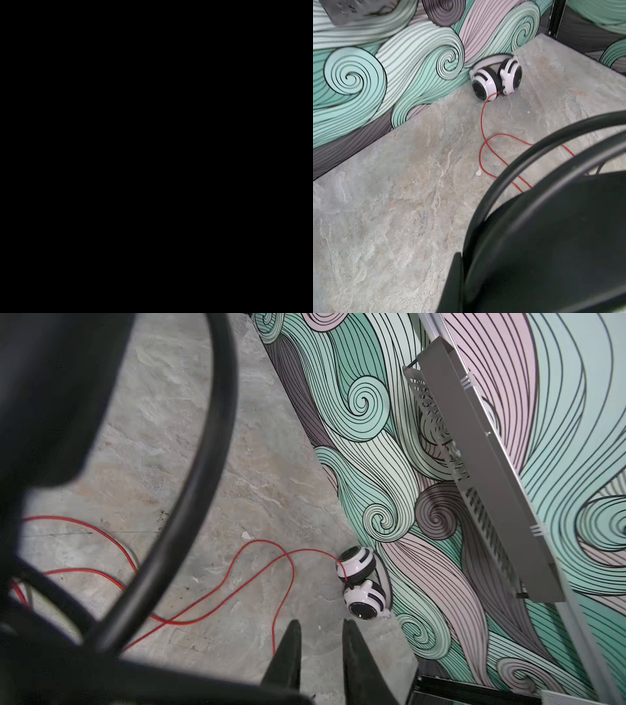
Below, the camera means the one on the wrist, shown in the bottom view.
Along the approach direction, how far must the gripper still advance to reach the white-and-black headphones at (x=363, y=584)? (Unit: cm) 30.6 centimetres
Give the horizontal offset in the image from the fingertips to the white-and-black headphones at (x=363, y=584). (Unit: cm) 9.9 centimetres right
